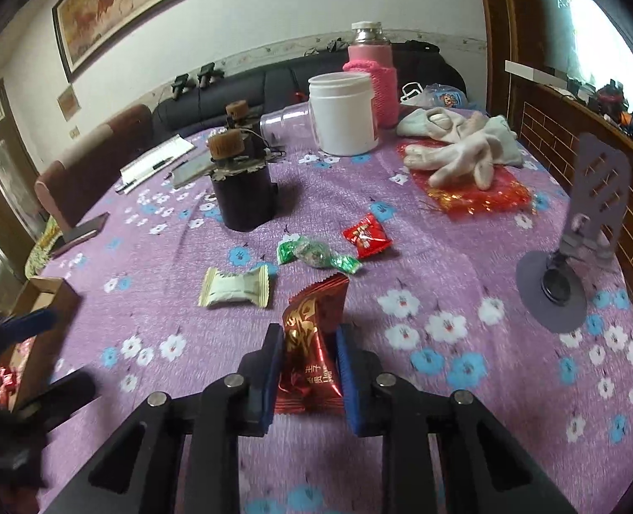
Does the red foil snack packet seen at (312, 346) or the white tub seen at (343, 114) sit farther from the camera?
The white tub.

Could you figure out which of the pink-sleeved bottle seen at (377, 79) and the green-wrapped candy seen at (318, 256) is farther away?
The pink-sleeved bottle.

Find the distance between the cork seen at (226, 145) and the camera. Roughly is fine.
Approx. 21 centimeters.

